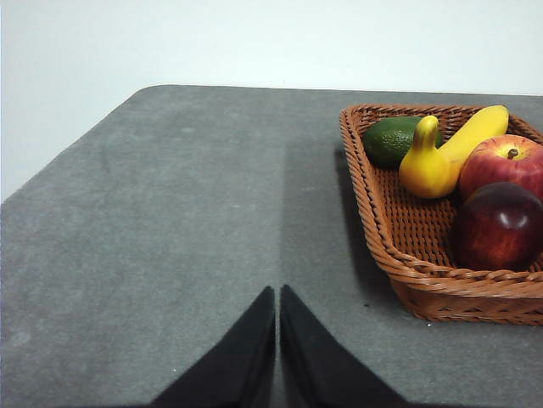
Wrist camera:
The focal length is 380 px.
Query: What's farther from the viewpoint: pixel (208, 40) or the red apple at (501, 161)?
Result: pixel (208, 40)
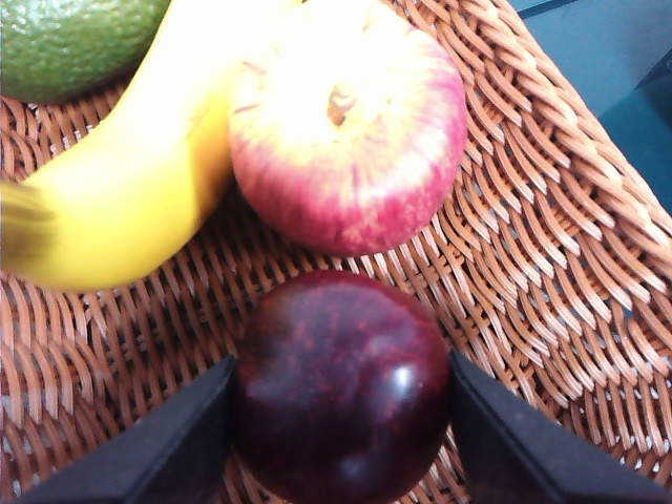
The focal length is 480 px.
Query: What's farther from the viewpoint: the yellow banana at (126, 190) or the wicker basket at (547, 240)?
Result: the wicker basket
